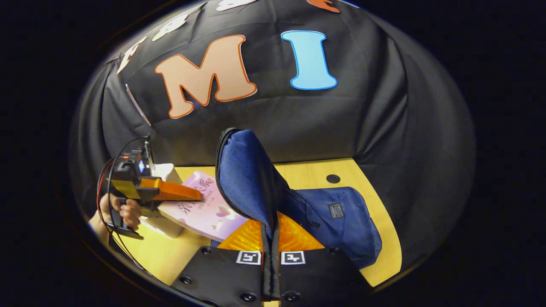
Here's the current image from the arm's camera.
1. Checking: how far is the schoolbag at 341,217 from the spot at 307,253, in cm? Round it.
28cm
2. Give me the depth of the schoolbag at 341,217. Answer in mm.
274mm
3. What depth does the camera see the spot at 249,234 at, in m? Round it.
0.09m
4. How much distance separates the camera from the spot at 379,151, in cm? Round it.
49cm
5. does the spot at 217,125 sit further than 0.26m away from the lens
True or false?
true
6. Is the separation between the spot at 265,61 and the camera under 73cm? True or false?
true
